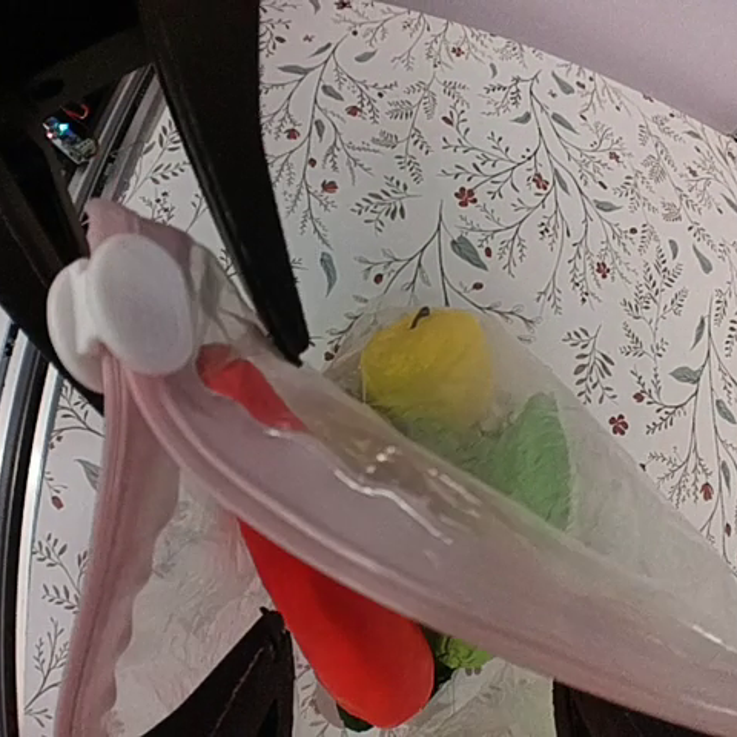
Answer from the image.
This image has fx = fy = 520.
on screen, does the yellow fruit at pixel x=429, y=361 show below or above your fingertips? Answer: In the camera image, the yellow fruit at pixel x=429, y=361 is above the fingertips.
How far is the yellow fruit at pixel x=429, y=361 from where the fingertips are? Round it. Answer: That's about 7 in.
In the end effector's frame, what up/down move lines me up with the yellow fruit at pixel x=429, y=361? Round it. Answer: Go 1 in down.
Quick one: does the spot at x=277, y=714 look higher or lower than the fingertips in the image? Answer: The spot at x=277, y=714 is lower in the image.
